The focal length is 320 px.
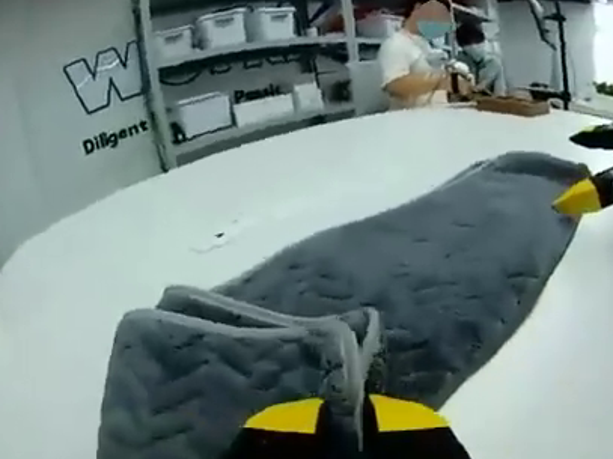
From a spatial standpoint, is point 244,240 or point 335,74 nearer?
point 244,240

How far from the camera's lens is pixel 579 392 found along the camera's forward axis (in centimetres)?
10.2

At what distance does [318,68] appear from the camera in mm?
2807

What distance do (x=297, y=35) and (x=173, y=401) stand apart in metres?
3.101

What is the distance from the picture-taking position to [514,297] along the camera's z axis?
170 millimetres

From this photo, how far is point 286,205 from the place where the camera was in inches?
15.68

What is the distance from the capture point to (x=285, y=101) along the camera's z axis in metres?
2.361

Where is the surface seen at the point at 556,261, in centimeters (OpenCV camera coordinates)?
(19.8, 2.1, 19.7)

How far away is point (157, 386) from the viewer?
0.142 meters

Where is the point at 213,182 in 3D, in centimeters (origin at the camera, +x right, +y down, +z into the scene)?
(-17.9, -9.0, 59.0)

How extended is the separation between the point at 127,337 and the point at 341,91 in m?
3.232

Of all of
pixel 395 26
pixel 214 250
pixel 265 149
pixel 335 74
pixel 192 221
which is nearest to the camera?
pixel 214 250

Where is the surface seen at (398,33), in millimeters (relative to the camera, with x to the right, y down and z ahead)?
(413, -971, 1306)

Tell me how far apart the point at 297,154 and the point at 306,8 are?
8.965ft

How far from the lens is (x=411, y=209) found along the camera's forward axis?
0.296 meters

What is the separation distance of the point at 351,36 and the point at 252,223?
2387 millimetres

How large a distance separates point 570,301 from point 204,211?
441mm

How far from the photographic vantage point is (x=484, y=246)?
223mm

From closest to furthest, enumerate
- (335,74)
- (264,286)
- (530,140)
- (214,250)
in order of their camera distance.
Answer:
(264,286)
(214,250)
(530,140)
(335,74)

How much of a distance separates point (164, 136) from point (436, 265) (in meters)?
1.879

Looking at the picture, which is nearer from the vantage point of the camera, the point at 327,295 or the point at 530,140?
the point at 327,295

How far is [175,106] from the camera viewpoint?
6.363 ft
